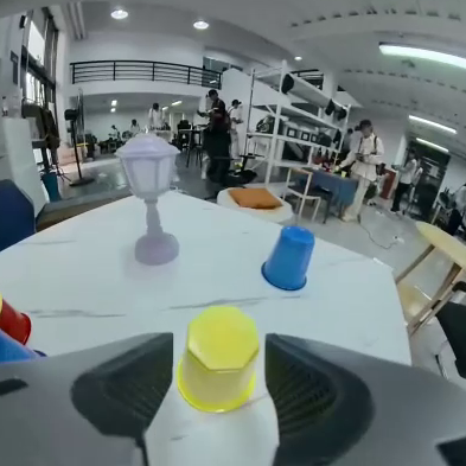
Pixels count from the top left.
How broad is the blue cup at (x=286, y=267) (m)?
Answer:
A gripper closing on the blue cup at (x=286, y=267) needs an opening of about 0.051m.
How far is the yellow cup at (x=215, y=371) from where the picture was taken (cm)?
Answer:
The depth of the yellow cup at (x=215, y=371) is 10.6cm.
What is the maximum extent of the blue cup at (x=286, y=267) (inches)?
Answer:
Measured end to end, the blue cup at (x=286, y=267) is approximately 3.5in.
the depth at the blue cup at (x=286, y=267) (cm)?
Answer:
The blue cup at (x=286, y=267) is at a depth of 24.0cm.
